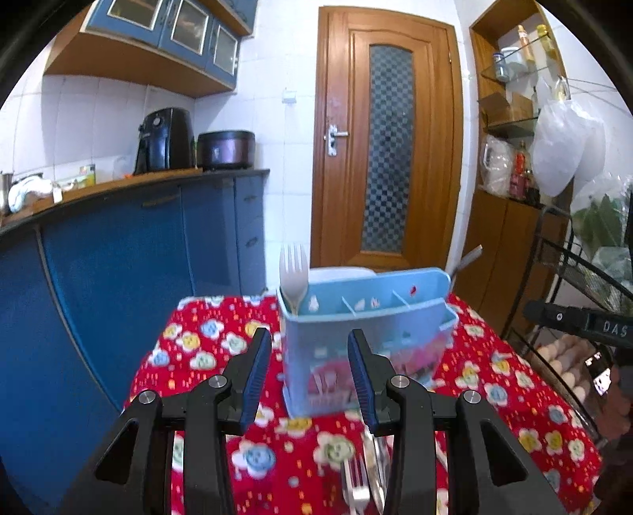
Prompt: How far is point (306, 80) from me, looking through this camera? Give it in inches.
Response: approximately 43 in

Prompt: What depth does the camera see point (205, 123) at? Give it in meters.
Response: approximately 1.25 m

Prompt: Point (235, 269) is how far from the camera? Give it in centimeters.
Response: approximately 113 cm

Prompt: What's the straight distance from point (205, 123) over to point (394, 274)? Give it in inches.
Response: approximately 62 in

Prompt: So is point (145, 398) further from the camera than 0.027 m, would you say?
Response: yes

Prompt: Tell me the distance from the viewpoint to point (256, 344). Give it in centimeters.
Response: approximately 10 cm

